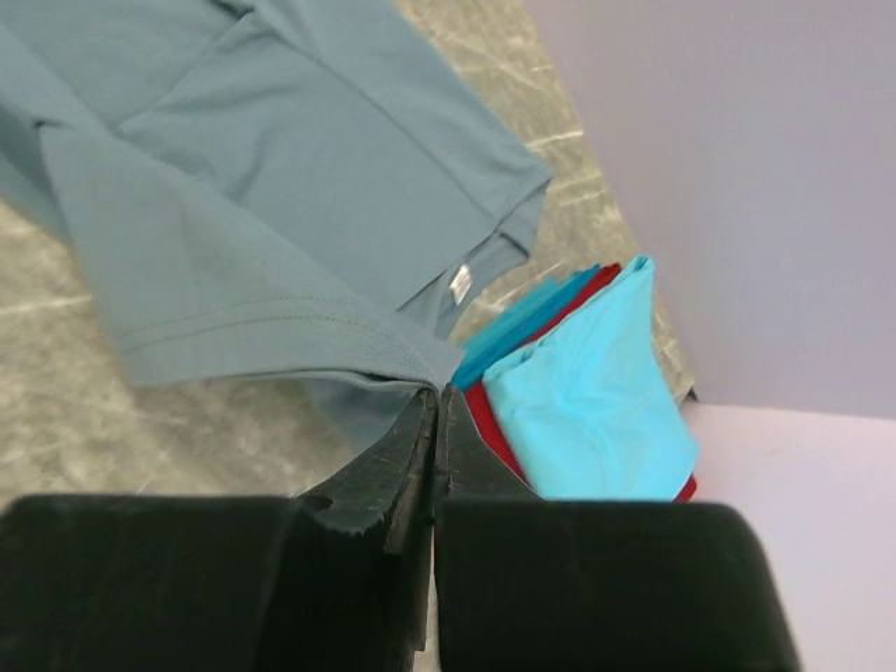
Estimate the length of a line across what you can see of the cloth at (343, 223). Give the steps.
Physical size ≈ 36.0 cm
Edges: (39, 223), (536, 223)
Apparent size = 536 - 39 = 497 px
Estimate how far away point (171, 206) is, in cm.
23.3
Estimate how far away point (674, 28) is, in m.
0.433
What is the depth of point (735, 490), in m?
0.547
